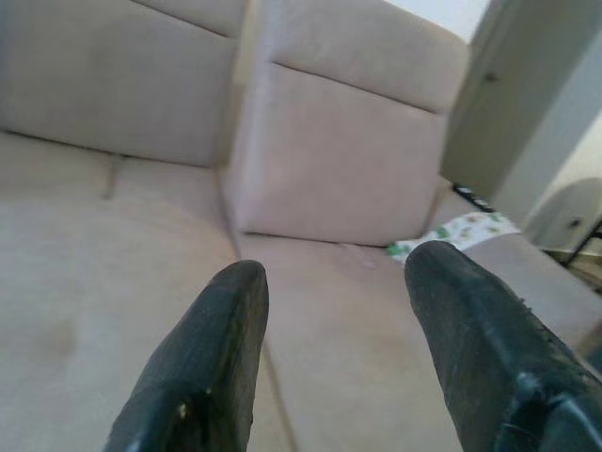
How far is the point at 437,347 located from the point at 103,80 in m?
1.12

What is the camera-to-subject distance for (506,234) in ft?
3.41

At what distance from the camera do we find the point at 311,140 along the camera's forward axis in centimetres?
91.5

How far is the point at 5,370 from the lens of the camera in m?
0.47

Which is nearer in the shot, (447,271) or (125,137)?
(447,271)

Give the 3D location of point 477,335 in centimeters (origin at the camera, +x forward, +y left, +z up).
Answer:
(6.6, -3.0, -1.9)

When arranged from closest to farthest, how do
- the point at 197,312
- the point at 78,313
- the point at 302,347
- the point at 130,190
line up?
the point at 197,312 → the point at 78,313 → the point at 302,347 → the point at 130,190

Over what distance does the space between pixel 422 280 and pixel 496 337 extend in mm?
32

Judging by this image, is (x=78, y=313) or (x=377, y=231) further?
(x=377, y=231)

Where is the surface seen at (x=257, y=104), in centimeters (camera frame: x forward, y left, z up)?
(87.6, 10.9, 27.9)

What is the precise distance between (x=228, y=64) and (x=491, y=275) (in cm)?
114.3

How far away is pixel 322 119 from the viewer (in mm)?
916

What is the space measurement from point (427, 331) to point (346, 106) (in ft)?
2.97

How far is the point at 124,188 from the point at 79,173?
110 mm

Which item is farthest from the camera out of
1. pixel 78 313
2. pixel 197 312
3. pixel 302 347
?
pixel 302 347

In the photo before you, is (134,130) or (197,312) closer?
(197,312)

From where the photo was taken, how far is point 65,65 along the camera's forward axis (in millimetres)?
933

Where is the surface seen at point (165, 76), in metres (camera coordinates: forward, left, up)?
(1.028, 0.377, 0.403)

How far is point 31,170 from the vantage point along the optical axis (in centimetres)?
86.1

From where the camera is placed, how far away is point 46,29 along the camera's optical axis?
2.951 feet

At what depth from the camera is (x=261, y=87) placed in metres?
0.87

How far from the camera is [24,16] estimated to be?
34.64 inches

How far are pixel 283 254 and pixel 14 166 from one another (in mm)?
636
